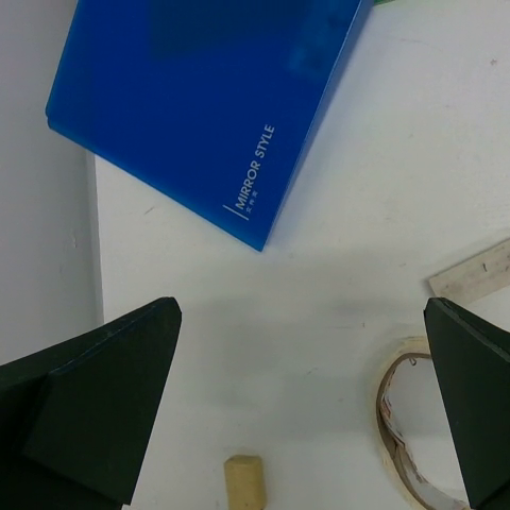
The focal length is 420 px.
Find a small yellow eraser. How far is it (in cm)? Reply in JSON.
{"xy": [244, 477], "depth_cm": 25.7}
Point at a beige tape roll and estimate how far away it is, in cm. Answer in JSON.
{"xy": [422, 494], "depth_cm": 23.0}
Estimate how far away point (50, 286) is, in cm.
37.5
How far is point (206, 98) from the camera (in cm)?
26.7
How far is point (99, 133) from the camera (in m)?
0.310
